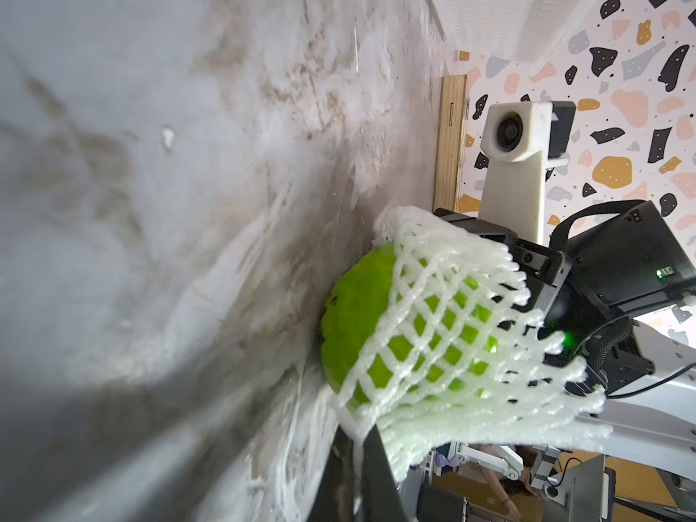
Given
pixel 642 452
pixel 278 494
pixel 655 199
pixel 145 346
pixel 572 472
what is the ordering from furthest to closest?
pixel 572 472
pixel 655 199
pixel 642 452
pixel 278 494
pixel 145 346

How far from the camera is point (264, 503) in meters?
0.101

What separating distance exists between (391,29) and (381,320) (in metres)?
0.165

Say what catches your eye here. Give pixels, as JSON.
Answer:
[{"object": "white foam net", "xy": [456, 316]}]

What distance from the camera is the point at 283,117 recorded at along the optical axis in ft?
0.302

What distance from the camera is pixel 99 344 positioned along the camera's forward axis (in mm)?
52

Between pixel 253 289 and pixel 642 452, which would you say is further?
pixel 642 452

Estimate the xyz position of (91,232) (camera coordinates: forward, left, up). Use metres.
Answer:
(0.050, 0.041, 0.004)

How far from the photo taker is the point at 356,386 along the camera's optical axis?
93mm

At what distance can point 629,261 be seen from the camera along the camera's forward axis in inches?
7.26

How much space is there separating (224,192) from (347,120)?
0.079 meters

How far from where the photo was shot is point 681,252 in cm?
16.9

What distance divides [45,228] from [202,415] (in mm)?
50

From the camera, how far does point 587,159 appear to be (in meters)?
0.532

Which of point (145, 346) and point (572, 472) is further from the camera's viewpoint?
point (572, 472)

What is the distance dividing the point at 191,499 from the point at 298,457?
57 mm

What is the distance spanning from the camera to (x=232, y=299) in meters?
0.079

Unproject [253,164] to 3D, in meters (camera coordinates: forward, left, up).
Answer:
(0.082, 0.025, 0.024)
